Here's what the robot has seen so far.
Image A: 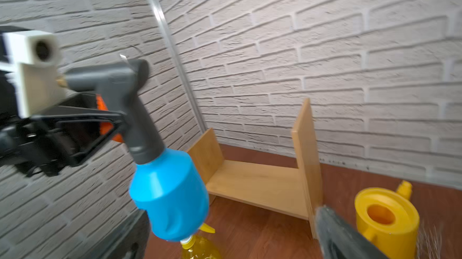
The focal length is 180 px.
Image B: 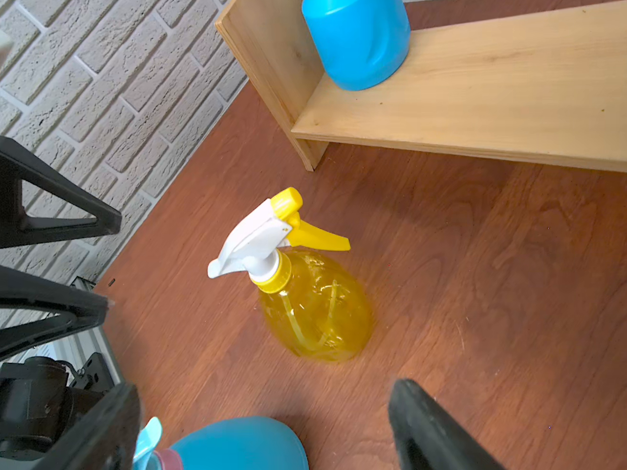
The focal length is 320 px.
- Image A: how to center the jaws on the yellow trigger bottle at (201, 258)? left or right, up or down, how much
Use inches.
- 3.1 in left and 14.4 in down
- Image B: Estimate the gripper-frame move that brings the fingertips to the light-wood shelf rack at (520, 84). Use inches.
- 8.4 in right, 2.4 in up and 9.1 in forward
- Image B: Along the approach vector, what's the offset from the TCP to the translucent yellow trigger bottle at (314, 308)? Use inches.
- roughly 5.6 in
